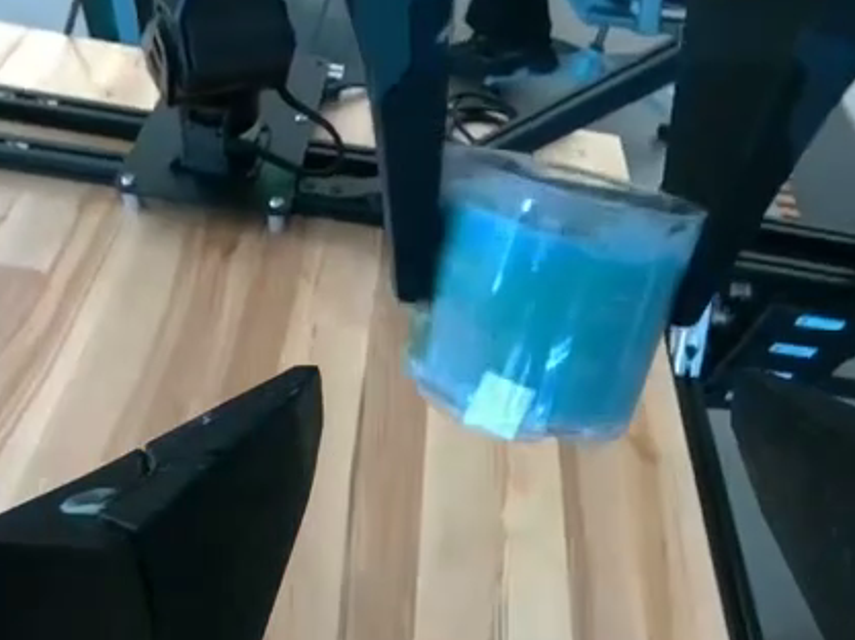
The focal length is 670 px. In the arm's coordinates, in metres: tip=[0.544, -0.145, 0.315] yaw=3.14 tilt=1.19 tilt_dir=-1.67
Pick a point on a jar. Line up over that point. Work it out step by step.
Jar: pixel (550, 321)
Going straight down, the gripper lands at: (528, 416)
Gap right in the image ≈ 0.001 m
Gap up in the image ≈ 0.010 m
Image right, in the arm's axes = (cos(yaw), sin(yaw)) = (cos(3.14), sin(3.14)) = (-1.000, 0.002)
Image up, in the arm's axes = (-sin(yaw), cos(yaw)) = (-0.002, -1.000)
Move = gap right × image right + gap up × image up = 0.001 × (-1.000, 0.002) + 0.010 × (-0.002, -1.000) = (-0.001, -0.010) m
New position = tip + move = (0.544, -0.145) + (-0.001, -0.010) = (0.543, -0.155) m
Distance to move = √((-0.001)² + (-0.010)²) = 0.010 m
Lined up before moving (within 0.02 m)? 0.010 < 0.02, so yes
